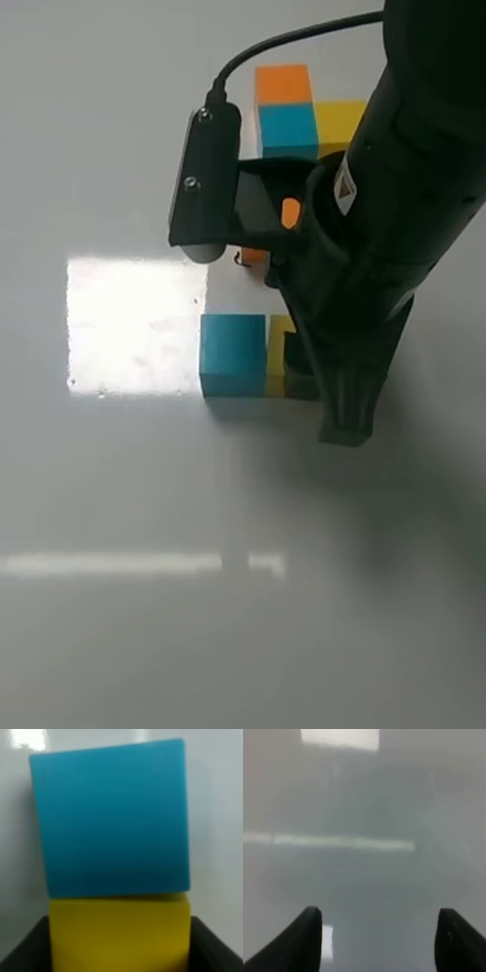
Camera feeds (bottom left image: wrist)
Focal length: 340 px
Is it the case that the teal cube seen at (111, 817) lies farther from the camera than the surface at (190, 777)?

no

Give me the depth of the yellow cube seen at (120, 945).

9.8 centimetres

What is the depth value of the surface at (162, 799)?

9.1 centimetres

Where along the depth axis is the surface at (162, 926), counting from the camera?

9.7 centimetres

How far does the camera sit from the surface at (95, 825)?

9.3 centimetres

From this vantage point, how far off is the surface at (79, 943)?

9.8 centimetres

